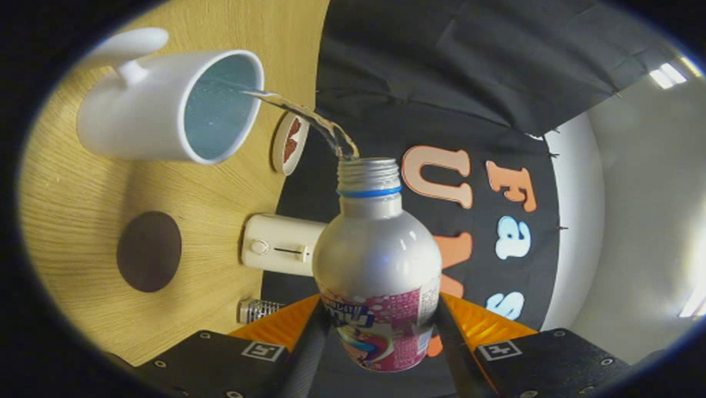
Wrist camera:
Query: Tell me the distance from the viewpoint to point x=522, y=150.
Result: About 0.955 m.
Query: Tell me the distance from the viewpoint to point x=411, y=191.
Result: About 0.871 m.
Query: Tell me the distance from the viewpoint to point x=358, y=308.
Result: About 0.104 m.
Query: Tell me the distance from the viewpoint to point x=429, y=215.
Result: About 0.853 m.
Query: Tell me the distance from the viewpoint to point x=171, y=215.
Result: About 0.214 m.
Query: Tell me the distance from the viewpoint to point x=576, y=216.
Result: About 1.174 m.
